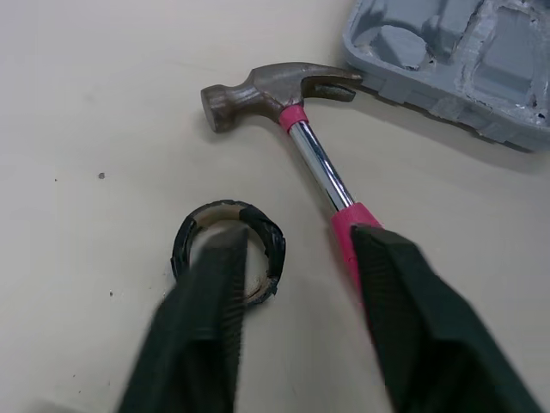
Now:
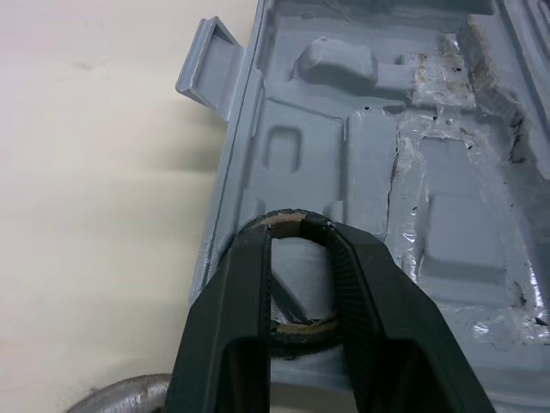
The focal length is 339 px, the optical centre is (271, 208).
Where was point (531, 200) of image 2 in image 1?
out of view
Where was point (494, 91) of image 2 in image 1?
out of view
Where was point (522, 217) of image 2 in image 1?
out of view
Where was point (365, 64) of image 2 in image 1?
out of view
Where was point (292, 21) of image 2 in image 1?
out of view
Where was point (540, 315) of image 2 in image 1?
[542, 111]
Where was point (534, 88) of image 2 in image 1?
out of view
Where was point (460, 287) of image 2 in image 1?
[497, 87]
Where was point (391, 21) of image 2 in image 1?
out of view
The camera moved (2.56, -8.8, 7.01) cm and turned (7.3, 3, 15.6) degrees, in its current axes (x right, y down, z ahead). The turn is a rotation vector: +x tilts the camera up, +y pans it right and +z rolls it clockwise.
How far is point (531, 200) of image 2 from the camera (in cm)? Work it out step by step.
Match in image 1: out of view, so can't triangulate
Depth by eye ≈ 11.7 cm
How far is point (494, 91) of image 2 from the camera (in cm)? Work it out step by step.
Match in image 1: out of view, so can't triangulate
Depth by eye ≈ 14.3 cm
